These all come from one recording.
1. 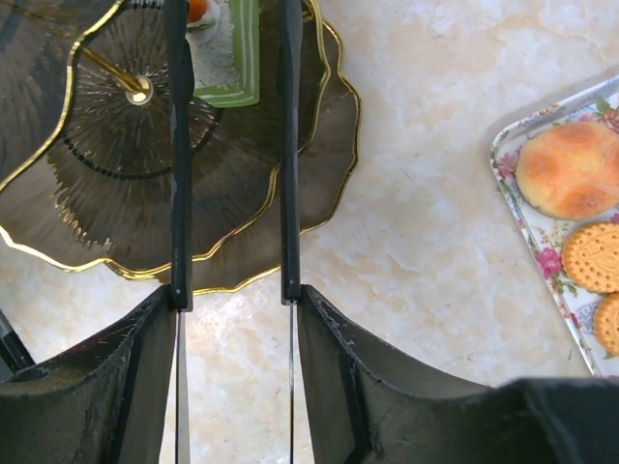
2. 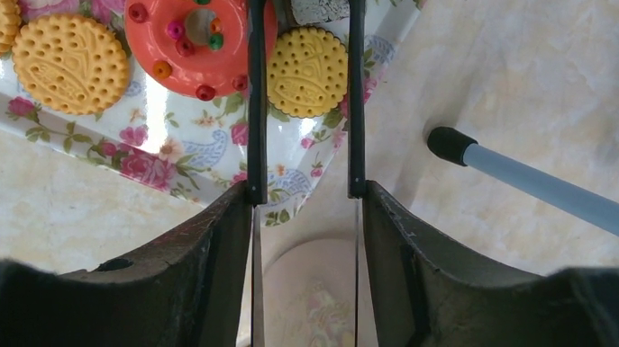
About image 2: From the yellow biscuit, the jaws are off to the right as seen in the photo.
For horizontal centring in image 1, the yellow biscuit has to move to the left.
